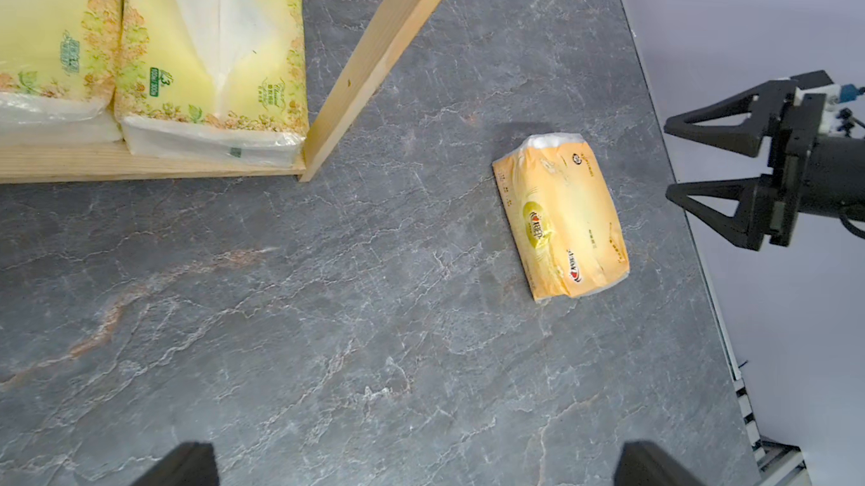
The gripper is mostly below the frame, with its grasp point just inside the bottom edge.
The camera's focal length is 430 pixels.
the green logo @ 70,49 vertical offset from gripper line, gripper frame (centimetres; use signs: + is down): -6.4
the orange-yellow tissue pack sideways correction (centimetres; count right as positive): 13.2
the green logo @ 70,49 left/right of gripper: left
the orange-yellow tissue pack ahead of fingertips along the approach axis (centimetres): 26.6
